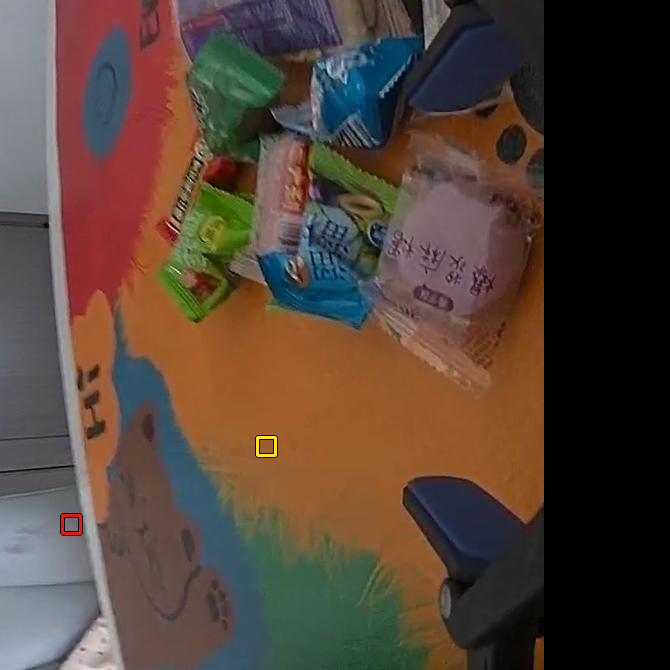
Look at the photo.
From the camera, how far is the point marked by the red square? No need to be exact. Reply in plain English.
The point marked by the red square has a depth from the camera of 33 inches.

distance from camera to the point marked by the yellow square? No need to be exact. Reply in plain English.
The range from the camera to the point marked by the yellow square is 11 inches.

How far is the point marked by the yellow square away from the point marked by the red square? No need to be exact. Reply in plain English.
The estimated distance from the point marked by the red square to the point marked by the yellow square is 26 inches.

